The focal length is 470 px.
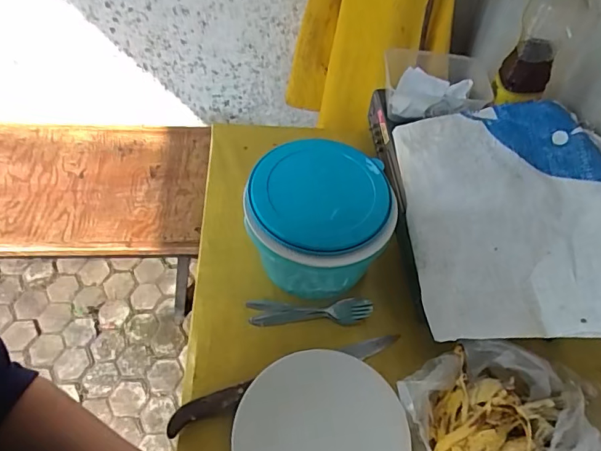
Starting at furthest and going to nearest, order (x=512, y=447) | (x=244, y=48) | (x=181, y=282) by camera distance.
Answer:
(x=181, y=282), (x=244, y=48), (x=512, y=447)

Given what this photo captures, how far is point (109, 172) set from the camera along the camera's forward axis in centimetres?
113.0

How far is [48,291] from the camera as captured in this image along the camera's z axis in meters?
1.51

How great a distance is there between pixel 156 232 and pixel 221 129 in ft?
1.07

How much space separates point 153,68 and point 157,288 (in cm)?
67.2

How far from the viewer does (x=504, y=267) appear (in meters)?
0.59

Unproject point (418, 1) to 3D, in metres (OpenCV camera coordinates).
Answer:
(0.246, -0.466, 0.947)

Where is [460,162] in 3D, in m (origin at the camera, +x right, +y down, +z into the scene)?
(0.228, -0.089, 0.650)

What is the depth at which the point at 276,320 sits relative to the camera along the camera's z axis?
656mm

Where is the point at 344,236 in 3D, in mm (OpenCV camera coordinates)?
(57, 14, 589)

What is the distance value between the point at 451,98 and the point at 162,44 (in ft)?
2.40

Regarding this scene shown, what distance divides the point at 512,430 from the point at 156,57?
109.0cm

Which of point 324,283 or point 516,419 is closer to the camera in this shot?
point 516,419

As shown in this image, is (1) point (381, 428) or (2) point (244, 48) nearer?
(1) point (381, 428)

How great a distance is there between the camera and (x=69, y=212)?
42.18 inches

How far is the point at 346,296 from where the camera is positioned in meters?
0.67

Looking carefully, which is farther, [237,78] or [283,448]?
[237,78]

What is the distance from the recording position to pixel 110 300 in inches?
58.30

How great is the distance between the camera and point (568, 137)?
2.101ft

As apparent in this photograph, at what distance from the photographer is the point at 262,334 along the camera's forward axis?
25.44 inches

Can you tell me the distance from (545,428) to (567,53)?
1.883 feet

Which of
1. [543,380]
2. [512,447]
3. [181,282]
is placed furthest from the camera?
[181,282]

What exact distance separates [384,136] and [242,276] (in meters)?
0.33
